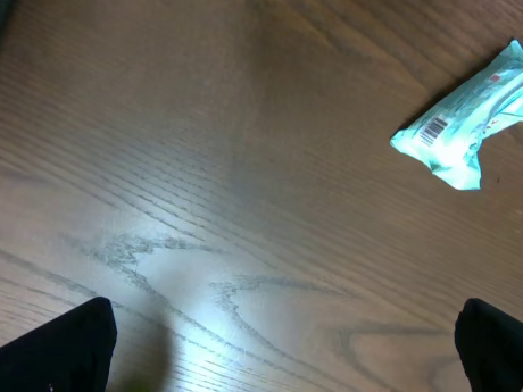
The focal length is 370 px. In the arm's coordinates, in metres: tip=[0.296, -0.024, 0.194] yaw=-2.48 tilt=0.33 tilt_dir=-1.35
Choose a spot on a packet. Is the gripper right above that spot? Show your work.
Packet: pixel (507, 96)
Spot straight below the gripper: (246, 190)
Error right in the image: about 0.183 m
Error up in the image: about 0.076 m
Image right, in the arm's axes = (cos(yaw), sin(yaw)) = (cos(-2.48), sin(-2.48)) = (-0.789, -0.614)
Image up, in the arm's axes = (-sin(yaw), cos(yaw)) = (0.614, -0.789)
Move = error right * image right + error up * image up = 0.183 * (-0.789, -0.614) + 0.076 * (0.614, -0.789) = (-0.098, -0.172) m
New position = tip + move = (0.296, -0.024) + (-0.098, -0.172) = (0.198, -0.196) m
Distance to move = sqrt((-0.098)^2 + (-0.172)^2) = 0.198 m
Lined up (within 0.02 m)? 0.198 >= 0.02, so no
